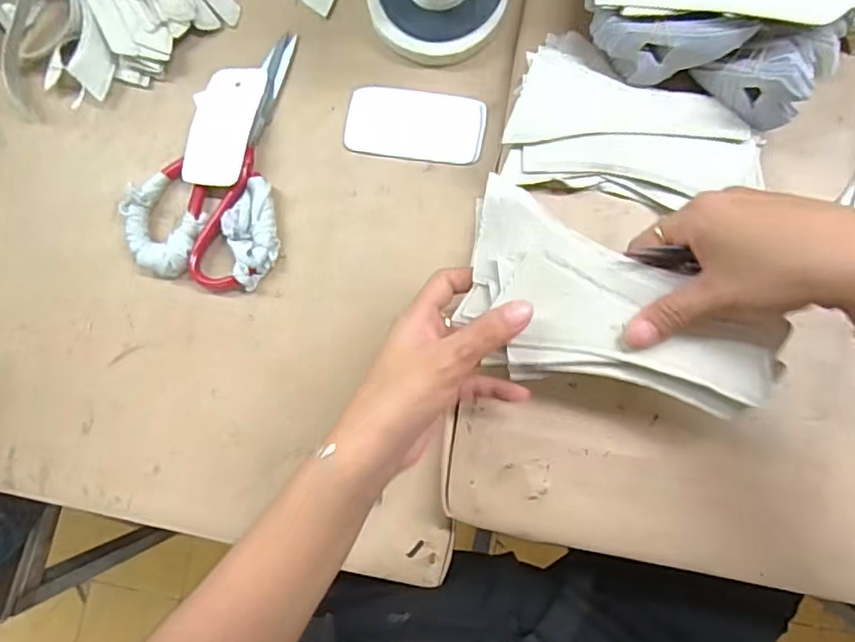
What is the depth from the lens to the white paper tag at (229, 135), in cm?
47.1
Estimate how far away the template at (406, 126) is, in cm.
46.2
